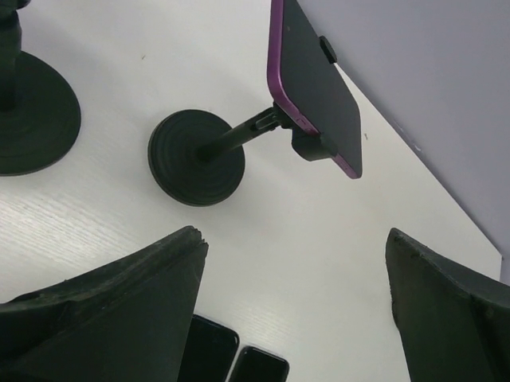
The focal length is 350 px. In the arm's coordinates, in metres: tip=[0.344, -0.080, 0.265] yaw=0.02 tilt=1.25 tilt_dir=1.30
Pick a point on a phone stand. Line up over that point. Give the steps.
Phone stand: pixel (21, 113)
Where the gripper would land: (132, 260)
Error right in the picture: about -0.108 m
Error up in the picture: about 0.117 m
Picture right, in the arm's axes = (cos(yaw), sin(yaw)) = (cos(0.02), sin(0.02)) = (1.000, 0.020)
Picture up, in the arm's axes = (-sin(yaw), cos(yaw)) = (-0.020, 1.000)
Move = error right * picture right + error up * picture up = -0.108 * (1.000, 0.020) + 0.117 * (-0.020, 1.000) = (-0.110, 0.115) m
Goal = tip + move = (0.344, -0.080) + (-0.110, 0.115) = (0.234, 0.035) m
Length of the move = sqrt((-0.110)^2 + 0.115^2) = 0.159 m
Lined up already (within 0.02 m)? 0.159 >= 0.02, so no
